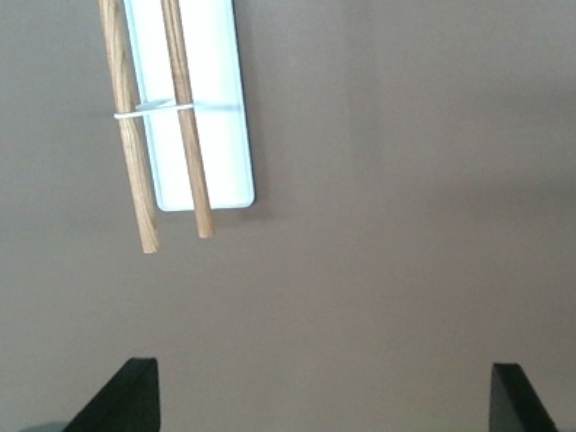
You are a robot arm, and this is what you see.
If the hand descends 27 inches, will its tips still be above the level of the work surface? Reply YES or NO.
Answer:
NO
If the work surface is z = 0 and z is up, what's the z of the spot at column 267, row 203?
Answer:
Around 0.0 inches
